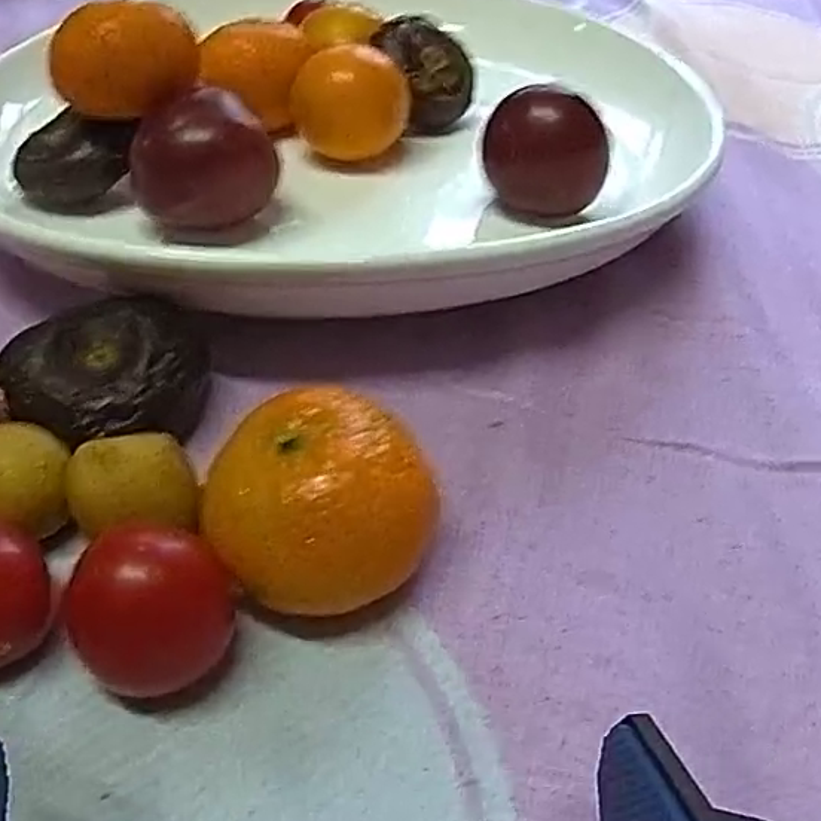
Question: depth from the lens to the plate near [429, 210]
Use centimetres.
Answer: ~26 cm.

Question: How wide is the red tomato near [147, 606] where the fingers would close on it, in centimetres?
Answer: ~3 cm.

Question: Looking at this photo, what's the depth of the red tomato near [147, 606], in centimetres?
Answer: ~15 cm.

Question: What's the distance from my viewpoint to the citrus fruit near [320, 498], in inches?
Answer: ~6 in.

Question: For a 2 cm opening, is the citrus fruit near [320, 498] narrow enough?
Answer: No.

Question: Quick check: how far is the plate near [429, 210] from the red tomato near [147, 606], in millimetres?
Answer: ~165 mm.

